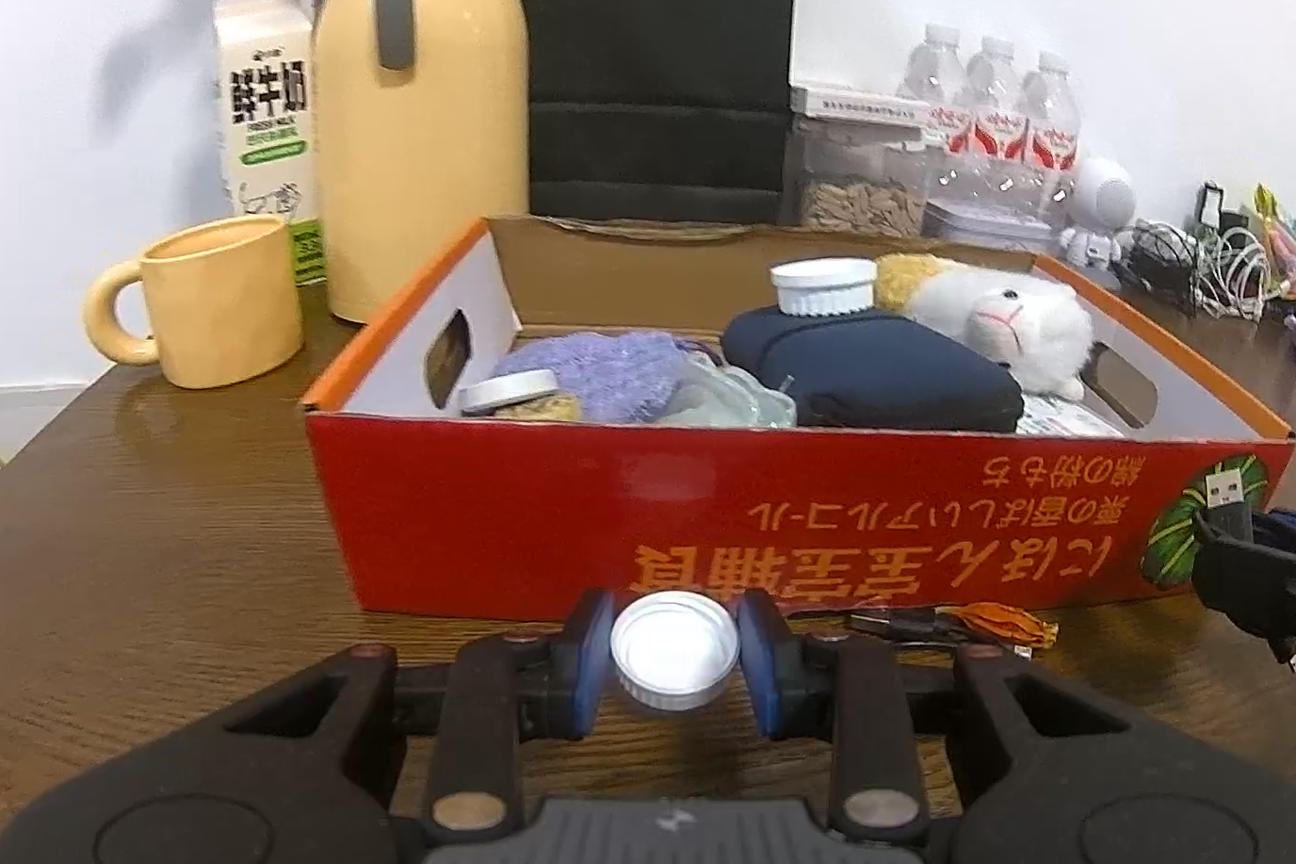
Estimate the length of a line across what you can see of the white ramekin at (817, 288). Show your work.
Real size ≈ 3.9 cm
Edge pixels: (774, 292), (874, 283)
Size in pixels = √((874 - 774)² + (292 - 283)²) = 100 px
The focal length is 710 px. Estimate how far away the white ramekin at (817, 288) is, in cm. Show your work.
Depth = focal length × real size / size in pixels = 710 × 3.9 / 100 = 27.7 cm
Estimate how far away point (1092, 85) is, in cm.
58.8
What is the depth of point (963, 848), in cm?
5.0
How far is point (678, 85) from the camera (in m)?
0.482
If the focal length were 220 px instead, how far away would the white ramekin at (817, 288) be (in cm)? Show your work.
Depth = focal length × real size / size in pixels = 220 × 3.9 / 100 = 8.6 cm
